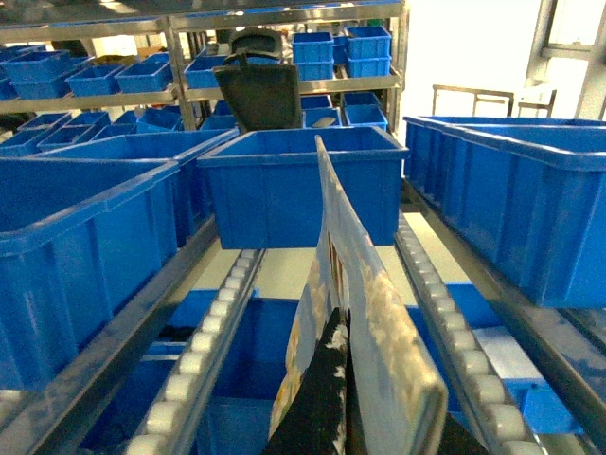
Compare the point at (77, 212) with the point at (442, 184): which one is closer to the camera?
=> the point at (77, 212)
Say the depth of the point at (228, 170).
=> 635mm
Estimate depth: the point at (412, 269).
=> 638mm
I want to know how far the point at (312, 400) is from the camera.
=> 67mm
Which is nearer to the camera, would you say: the point at (463, 231) or the point at (335, 286)?
=> the point at (335, 286)
The point at (77, 212) is how far from the point at (463, 231)?
=> 561mm
Any idea how far the point at (228, 170) is from the point at (312, 400)?
=> 601mm
